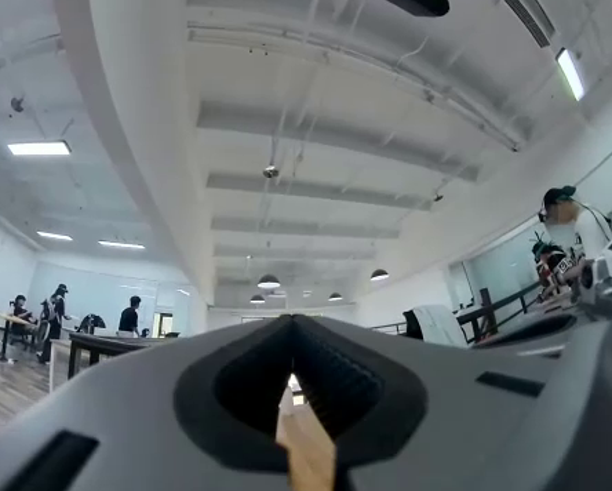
### Figure out whether the point at (427, 145) or the point at (334, 64) is nearer the camera.
point at (334, 64)

### Figure out whether the point at (280, 219) or the point at (397, 80) is nearer the camera.
point at (397, 80)

### Figure out whether the point at (273, 99) or the point at (192, 75) is nearer the camera.
point at (192, 75)

### If I'm looking through this camera, how far away is the point at (342, 102)? [feet] Just the number.
7.5

### Calculate the distance from the point at (397, 80) to the point at (280, 219). [feet] Just the number.
12.4

